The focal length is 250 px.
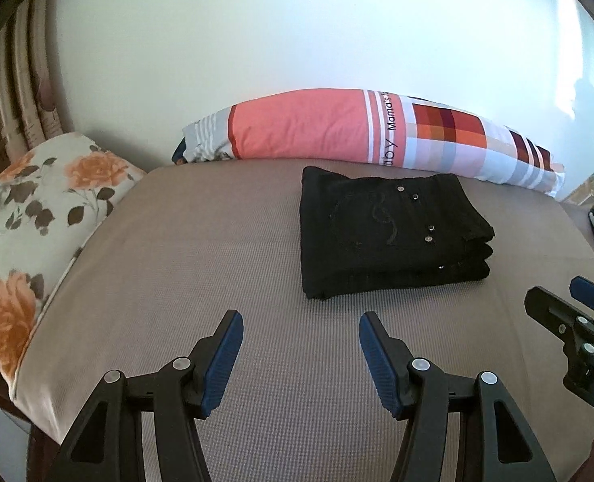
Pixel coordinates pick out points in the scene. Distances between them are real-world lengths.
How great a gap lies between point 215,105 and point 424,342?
25.16 inches

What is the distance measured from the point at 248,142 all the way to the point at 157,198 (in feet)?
0.75

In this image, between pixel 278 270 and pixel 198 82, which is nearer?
pixel 278 270

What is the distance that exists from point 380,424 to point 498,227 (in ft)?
1.29

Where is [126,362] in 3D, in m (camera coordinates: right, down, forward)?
(-0.193, 0.136, 0.207)

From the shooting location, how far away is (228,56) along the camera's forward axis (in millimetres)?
445

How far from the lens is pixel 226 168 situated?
0.52m

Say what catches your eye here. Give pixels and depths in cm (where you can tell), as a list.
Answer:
- pale wall (299, 30)
- black denim pants (392, 235): 29.9 cm

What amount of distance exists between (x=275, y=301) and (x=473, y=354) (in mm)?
232

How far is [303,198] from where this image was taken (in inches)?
13.93

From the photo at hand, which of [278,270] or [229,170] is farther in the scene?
[229,170]

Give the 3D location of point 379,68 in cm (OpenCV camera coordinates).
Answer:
(17.8, -37.9, 42.3)

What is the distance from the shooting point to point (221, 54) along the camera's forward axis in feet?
1.45

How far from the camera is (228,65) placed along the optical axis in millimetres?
460

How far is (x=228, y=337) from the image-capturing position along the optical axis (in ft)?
0.31

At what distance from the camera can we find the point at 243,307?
0.862 ft

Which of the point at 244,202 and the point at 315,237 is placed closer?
the point at 315,237

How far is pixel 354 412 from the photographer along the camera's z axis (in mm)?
175
